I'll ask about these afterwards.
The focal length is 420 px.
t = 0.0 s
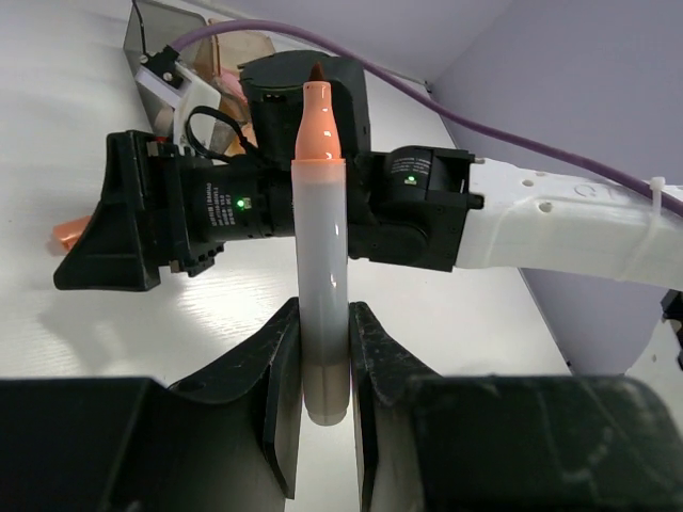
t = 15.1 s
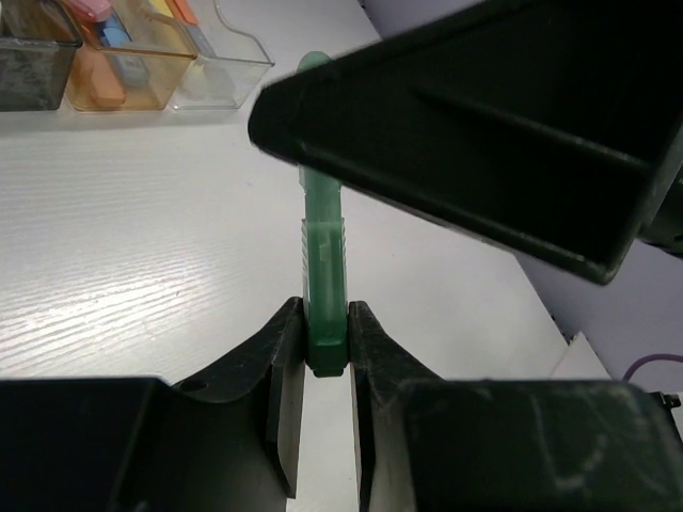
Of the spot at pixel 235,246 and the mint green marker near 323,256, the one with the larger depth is the spot at pixel 235,246.
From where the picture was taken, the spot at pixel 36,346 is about 8.8 inches away.
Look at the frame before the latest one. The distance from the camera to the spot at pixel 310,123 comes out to 4.1 inches.
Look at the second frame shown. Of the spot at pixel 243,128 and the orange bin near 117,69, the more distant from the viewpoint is the spot at pixel 243,128.
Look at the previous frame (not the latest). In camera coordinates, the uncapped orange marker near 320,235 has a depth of 4.2 inches.
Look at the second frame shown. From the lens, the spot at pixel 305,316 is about 4.9 inches away.
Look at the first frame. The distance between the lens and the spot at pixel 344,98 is 8.9 inches.
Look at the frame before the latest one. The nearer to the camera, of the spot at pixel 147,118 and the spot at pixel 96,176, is the spot at pixel 96,176.
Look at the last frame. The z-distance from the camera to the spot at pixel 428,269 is 19.5 inches.
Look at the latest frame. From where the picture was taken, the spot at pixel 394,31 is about 30.9 inches away.
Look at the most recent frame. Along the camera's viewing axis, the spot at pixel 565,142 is 3.3 inches out.
